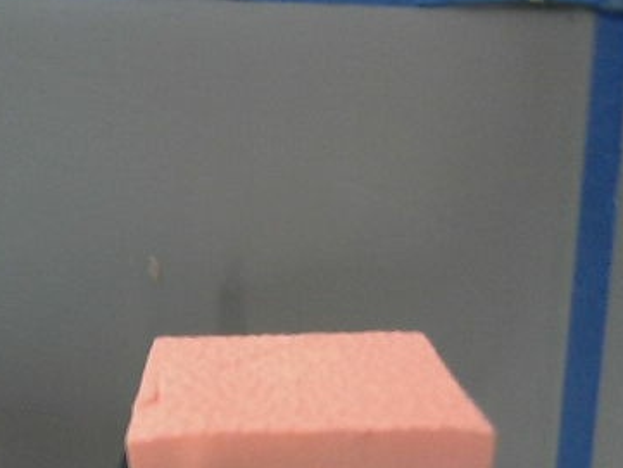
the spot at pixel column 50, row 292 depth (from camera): 20.9cm
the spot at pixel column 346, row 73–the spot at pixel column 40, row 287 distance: 9.7cm
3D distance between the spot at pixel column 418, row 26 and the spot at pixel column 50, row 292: 11.8cm
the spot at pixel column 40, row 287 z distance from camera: 20.8cm
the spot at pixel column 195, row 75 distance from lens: 21.0cm
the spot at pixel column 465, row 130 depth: 21.7cm
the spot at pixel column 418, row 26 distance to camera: 21.4cm
